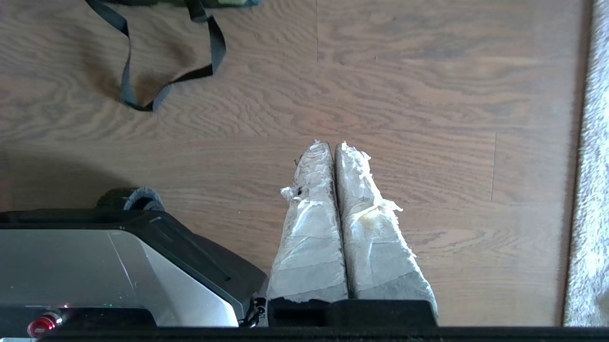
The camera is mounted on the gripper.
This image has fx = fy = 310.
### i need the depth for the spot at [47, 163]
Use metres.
approx. 0.597 metres

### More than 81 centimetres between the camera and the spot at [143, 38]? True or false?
false

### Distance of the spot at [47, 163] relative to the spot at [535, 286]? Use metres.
approx. 0.998 metres

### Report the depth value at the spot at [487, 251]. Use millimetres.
approx. 586 millimetres

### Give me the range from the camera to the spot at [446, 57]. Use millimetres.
approx. 536 millimetres

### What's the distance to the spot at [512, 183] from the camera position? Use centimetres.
approx. 56.2 centimetres

